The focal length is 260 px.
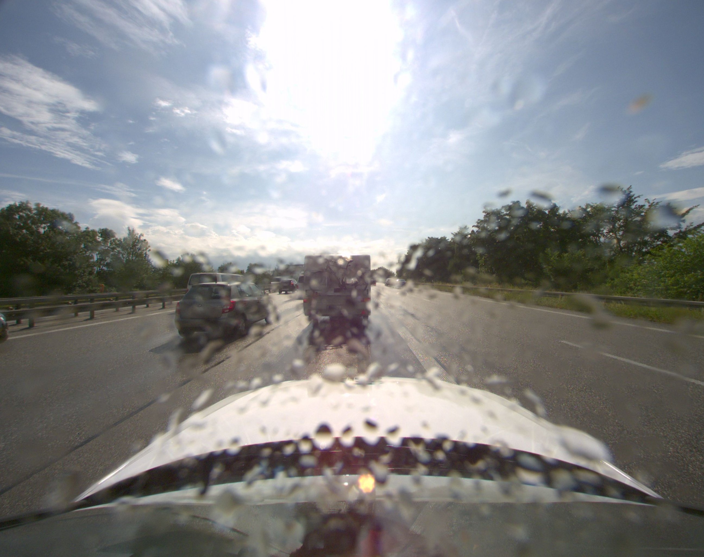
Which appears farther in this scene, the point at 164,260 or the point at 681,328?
the point at 164,260

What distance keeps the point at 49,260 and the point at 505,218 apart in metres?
49.3

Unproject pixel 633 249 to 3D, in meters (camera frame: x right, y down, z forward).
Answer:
(26.70, -2.64, 25.40)

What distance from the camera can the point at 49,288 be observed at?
29673 millimetres

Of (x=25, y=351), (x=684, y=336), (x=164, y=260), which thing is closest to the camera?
(x=25, y=351)

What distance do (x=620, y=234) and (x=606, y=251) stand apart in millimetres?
6248

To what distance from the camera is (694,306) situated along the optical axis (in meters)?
8.56

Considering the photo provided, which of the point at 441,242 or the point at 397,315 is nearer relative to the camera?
the point at 397,315

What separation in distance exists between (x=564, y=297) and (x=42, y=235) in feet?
170

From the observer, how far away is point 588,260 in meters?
19.9

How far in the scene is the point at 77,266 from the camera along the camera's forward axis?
3089 cm

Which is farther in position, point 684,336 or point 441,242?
point 441,242

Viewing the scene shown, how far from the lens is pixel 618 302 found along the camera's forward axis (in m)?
10.9

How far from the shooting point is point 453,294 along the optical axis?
25452 millimetres

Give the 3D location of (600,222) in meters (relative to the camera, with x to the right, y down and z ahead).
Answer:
(25.19, -5.59, 27.19)

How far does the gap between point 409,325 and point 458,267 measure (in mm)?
33668

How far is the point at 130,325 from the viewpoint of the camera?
9.15m

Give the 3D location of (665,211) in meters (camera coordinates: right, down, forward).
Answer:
(27.98, -5.84, 23.86)

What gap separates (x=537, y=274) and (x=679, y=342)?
20550 mm

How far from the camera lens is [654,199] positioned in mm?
24688

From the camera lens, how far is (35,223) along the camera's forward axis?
31283 mm

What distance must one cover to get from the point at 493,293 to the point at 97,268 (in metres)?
53.7

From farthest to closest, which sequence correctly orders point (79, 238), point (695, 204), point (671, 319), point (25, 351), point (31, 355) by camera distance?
point (79, 238) > point (695, 204) > point (671, 319) > point (25, 351) > point (31, 355)
